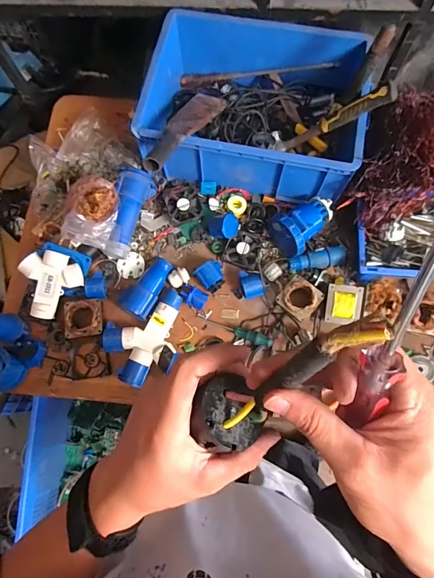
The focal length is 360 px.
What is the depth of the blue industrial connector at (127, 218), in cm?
82.3
